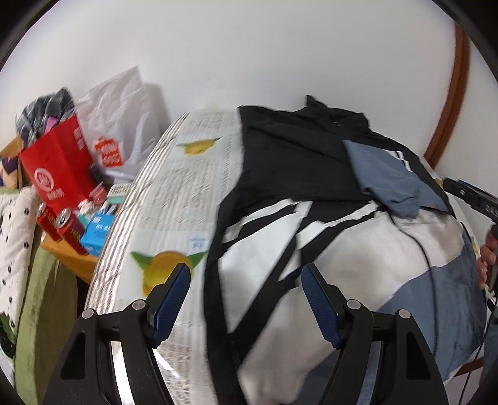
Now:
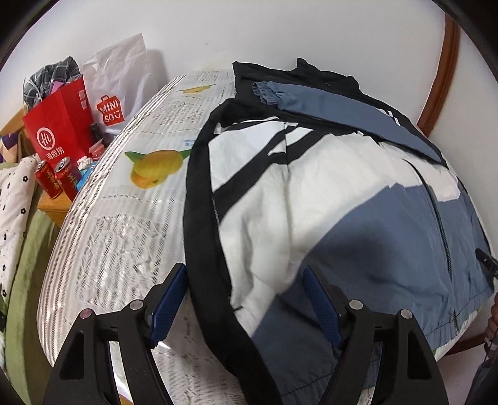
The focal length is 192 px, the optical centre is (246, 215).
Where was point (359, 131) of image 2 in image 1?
[371, 203]
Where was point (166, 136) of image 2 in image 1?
[171, 229]
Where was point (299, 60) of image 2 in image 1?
[307, 98]
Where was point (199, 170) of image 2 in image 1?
[214, 303]
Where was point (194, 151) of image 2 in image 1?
[207, 274]
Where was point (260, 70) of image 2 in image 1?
[267, 115]
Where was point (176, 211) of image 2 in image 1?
[195, 335]
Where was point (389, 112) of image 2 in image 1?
[399, 153]
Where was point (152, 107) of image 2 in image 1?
[153, 171]
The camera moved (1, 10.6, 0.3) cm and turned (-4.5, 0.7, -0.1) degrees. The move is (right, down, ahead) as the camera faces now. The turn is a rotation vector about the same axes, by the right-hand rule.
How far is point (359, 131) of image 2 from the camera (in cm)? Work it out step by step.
In image 1: (371, 203)
Lens distortion: too large to triangulate
Estimated depth ≈ 27.4 cm
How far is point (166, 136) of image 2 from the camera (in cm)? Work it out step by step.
In image 1: (171, 229)
Lens distortion: too large to triangulate
Estimated depth ≈ 22.7 cm
